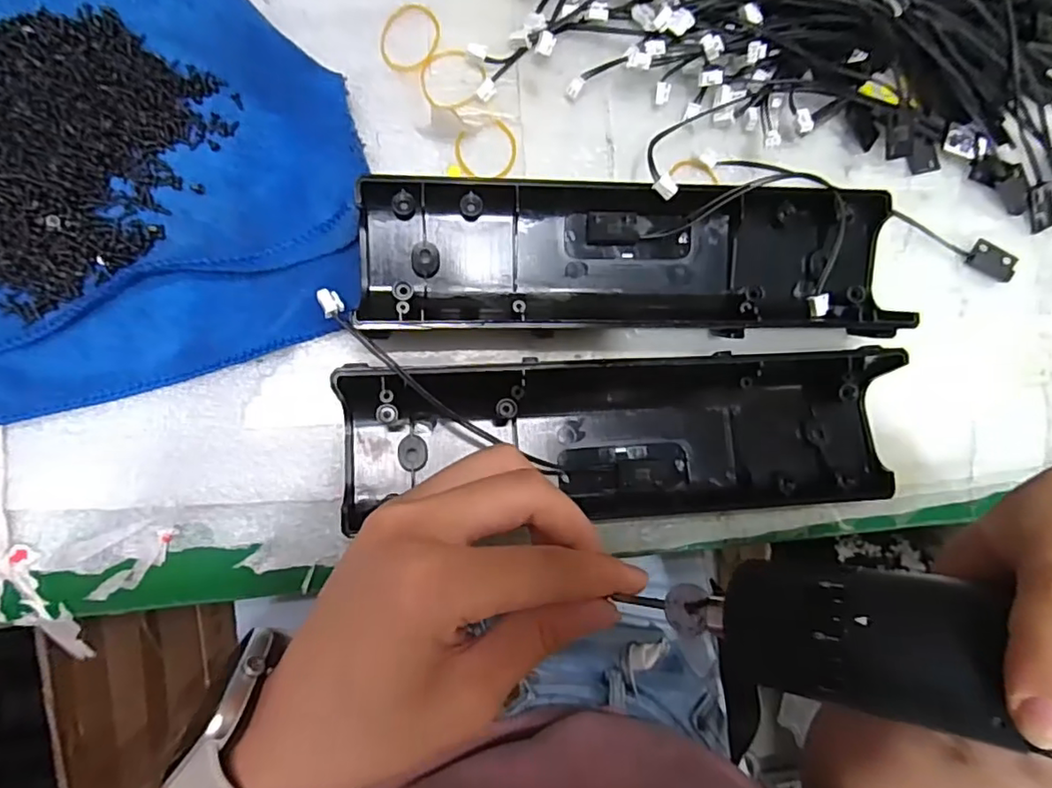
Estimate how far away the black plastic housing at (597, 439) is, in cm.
26.8
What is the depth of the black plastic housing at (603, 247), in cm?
27.6
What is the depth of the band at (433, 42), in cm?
27.9
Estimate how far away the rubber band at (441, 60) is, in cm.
28.2
